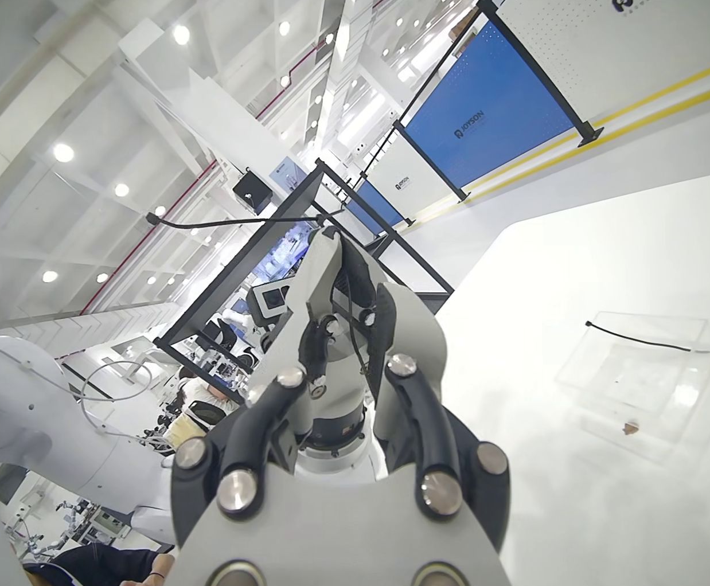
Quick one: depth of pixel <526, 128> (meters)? 2.200
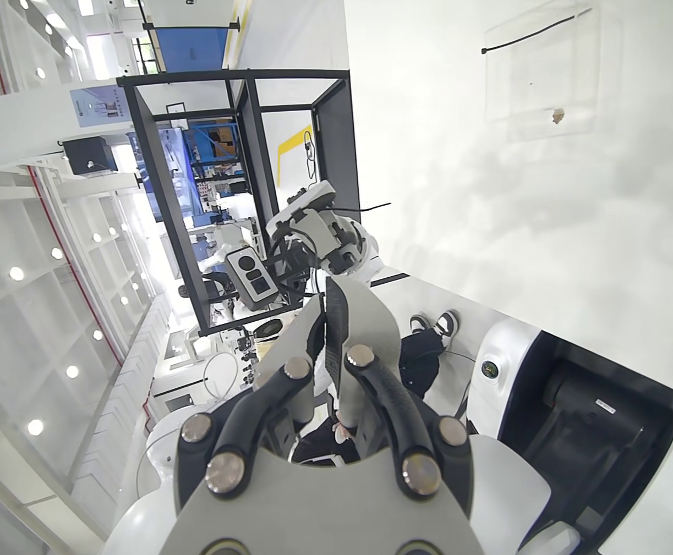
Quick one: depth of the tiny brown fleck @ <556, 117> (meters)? 0.260
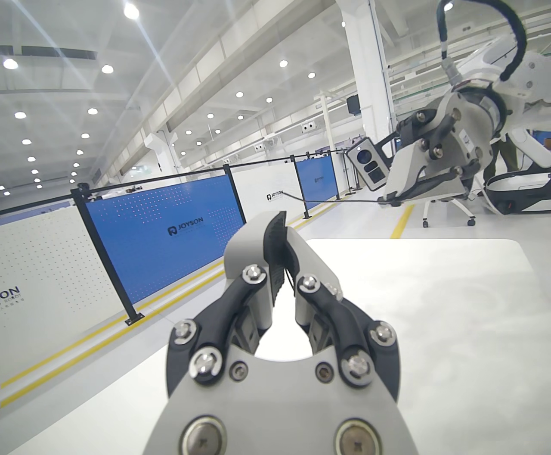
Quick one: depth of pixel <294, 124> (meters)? 5.347
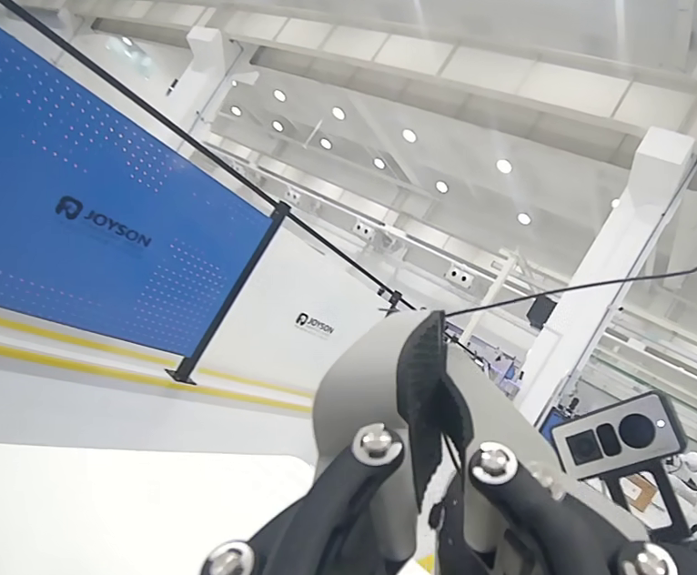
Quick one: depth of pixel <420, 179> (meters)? 7.346
